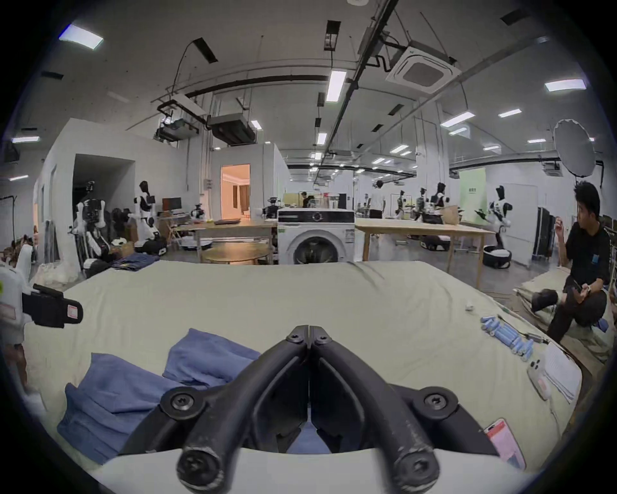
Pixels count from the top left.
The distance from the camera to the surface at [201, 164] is 5.03 m.
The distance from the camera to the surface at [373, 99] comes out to 5.20 m.
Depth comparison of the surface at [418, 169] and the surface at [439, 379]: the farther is the surface at [418, 169].
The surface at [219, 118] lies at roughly 3.96 m from the camera.
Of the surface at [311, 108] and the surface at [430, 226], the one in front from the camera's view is the surface at [430, 226].
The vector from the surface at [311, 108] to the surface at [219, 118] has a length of 4.20 m.
